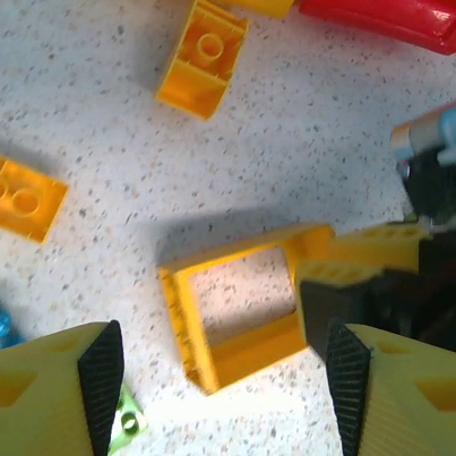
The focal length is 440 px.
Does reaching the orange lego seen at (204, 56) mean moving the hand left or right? left
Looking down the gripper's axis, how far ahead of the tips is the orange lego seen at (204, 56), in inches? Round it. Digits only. 6
